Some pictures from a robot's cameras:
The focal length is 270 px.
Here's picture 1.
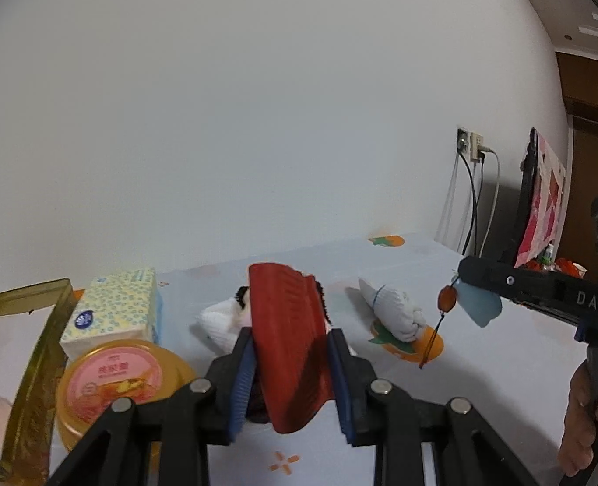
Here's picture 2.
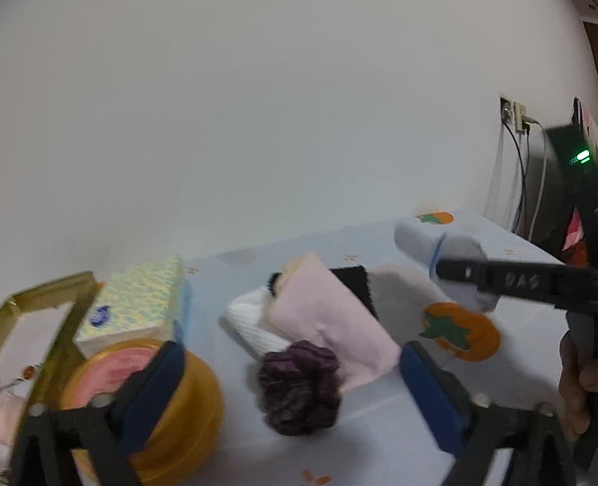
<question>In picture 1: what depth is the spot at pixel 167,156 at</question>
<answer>33.9 cm</answer>
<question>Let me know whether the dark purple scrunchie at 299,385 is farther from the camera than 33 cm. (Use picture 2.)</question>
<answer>no</answer>
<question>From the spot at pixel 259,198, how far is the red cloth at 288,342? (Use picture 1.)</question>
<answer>34.8 cm</answer>
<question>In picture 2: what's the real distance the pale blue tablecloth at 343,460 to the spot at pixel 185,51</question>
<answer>45.3 cm</answer>
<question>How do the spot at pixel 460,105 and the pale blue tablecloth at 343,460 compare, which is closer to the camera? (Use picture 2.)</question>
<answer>the pale blue tablecloth at 343,460</answer>
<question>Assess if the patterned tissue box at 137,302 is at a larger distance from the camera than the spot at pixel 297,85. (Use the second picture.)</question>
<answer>no</answer>
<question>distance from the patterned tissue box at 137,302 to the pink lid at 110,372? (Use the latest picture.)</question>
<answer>8.0 cm</answer>
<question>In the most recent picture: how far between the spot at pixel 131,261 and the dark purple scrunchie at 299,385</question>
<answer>34.1 cm</answer>
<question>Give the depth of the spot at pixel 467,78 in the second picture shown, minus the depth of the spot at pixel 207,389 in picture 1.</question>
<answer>34.1 cm</answer>
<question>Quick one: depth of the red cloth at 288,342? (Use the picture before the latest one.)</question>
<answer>10.4 cm</answer>
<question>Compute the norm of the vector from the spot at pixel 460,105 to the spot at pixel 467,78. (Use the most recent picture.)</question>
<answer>7.6 cm</answer>
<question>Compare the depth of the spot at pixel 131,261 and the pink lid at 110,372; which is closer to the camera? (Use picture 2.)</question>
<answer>the pink lid at 110,372</answer>
